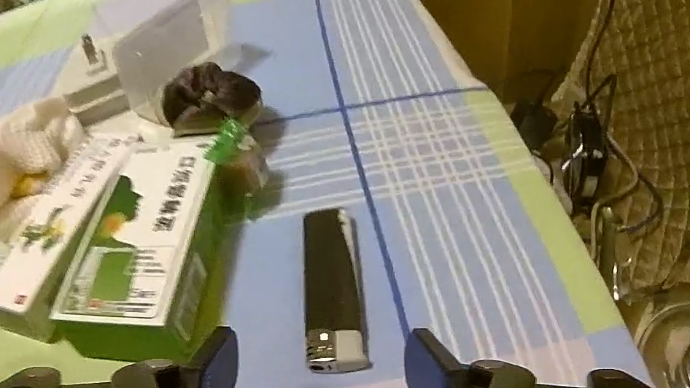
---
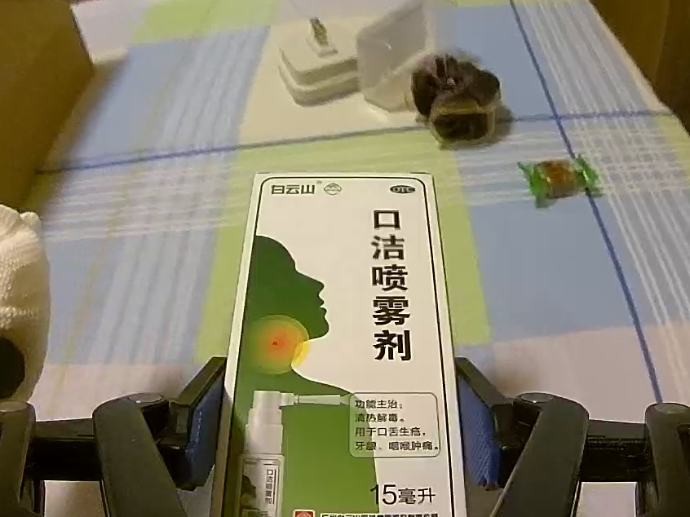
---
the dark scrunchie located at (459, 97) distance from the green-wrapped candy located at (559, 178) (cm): 8.2
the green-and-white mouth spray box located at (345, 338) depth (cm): 13.4
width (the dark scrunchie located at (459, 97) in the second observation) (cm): 5.7
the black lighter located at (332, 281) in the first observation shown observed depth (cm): 23.4
